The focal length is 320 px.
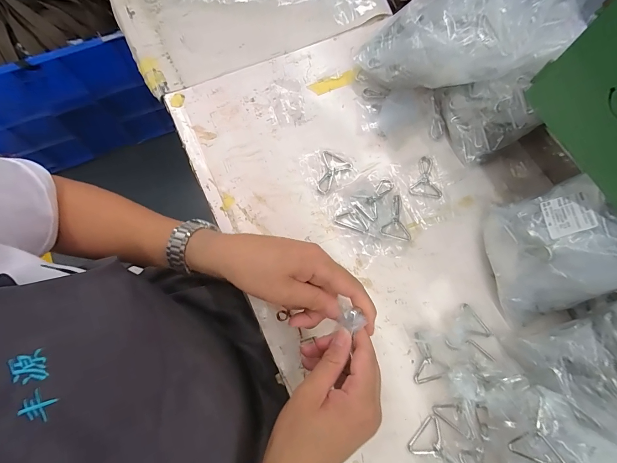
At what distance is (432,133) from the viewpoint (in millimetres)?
485

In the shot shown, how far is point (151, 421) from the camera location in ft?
0.762

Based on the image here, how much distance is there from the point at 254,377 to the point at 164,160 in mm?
1074

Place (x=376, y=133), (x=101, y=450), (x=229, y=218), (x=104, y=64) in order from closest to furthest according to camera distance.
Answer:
(x=101, y=450)
(x=229, y=218)
(x=376, y=133)
(x=104, y=64)

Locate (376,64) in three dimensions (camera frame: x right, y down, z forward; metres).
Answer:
(0.102, -0.249, 0.473)

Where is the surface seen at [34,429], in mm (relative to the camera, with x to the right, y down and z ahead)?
(-145, 105, 168)

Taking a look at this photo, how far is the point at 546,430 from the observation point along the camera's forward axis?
301 mm

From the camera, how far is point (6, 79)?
2.938 feet

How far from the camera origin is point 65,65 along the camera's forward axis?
36.13 inches

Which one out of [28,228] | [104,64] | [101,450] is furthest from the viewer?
[104,64]

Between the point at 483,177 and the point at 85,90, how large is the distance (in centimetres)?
117.1

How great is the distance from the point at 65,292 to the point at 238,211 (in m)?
0.242

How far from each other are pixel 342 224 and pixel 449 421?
0.263 meters

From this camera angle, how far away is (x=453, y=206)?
455 millimetres

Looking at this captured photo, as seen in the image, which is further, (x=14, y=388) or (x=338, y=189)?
(x=338, y=189)

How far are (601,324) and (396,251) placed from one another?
21.5 cm

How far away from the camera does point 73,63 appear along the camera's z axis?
91.7 cm

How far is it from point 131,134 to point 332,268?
1243mm

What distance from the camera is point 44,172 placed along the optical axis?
33.3 centimetres

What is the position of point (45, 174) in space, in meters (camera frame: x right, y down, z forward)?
(-0.277, -0.060, 0.334)

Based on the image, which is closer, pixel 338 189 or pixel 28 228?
pixel 28 228

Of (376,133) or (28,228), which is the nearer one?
(28,228)

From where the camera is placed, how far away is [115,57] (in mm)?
944
